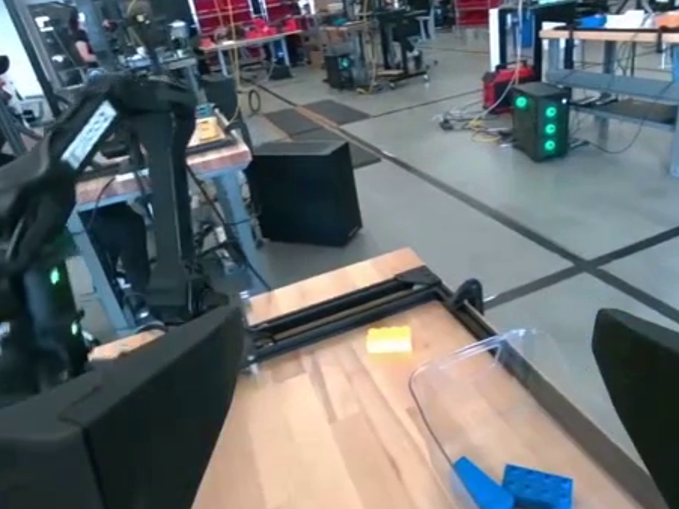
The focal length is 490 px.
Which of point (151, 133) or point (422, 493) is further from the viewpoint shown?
point (151, 133)

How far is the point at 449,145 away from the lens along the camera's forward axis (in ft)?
13.88

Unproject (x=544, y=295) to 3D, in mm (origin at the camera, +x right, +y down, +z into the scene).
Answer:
(922, 186, 2129)

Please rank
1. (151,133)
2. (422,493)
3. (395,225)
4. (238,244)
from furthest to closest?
(395,225) → (238,244) → (151,133) → (422,493)

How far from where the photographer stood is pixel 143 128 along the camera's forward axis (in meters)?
0.62

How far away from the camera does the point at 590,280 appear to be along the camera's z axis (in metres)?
2.16

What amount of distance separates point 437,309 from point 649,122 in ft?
10.44

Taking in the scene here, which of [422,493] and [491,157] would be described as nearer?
[422,493]

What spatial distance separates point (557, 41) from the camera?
372.0cm

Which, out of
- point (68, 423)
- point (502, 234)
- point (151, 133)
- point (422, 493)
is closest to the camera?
point (68, 423)

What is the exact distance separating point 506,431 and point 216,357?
53.2 centimetres

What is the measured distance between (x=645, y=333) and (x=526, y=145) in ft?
13.22

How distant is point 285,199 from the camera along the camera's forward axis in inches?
110.85

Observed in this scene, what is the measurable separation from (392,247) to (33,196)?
2365mm

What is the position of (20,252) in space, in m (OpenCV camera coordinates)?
(-0.279, -0.002, 0.438)

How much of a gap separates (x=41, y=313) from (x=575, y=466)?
0.55m

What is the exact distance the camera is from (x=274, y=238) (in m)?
2.98

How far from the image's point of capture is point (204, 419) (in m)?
0.10

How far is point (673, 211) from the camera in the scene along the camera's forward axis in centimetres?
257.5

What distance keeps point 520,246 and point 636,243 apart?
566mm

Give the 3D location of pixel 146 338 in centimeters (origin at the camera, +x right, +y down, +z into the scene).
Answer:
(-32.8, 14.3, 84.9)

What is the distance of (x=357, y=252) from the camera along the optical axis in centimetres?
275.1
